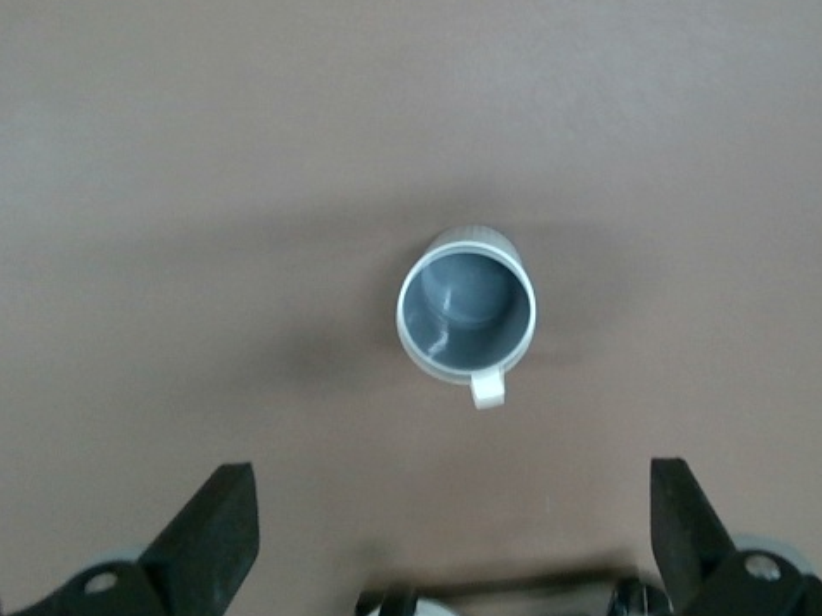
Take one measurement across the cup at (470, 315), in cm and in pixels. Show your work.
Physical span ≈ 9.5 cm
Edges: (431, 373), (515, 253)
Span in pixels = √((515 − 431)² + (373 − 253)²) = 146 px
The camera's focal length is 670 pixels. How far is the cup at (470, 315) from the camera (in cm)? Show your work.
Depth = focal length × physical span ÷ span in pixels = 670 × 9.5 ÷ 146 = 43.6 cm
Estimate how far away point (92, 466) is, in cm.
50.4
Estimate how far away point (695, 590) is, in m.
0.114
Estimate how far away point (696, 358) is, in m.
0.492
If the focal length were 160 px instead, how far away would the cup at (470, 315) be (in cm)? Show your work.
Depth = focal length × physical span ÷ span in pixels = 160 × 9.5 ÷ 146 = 10.4 cm
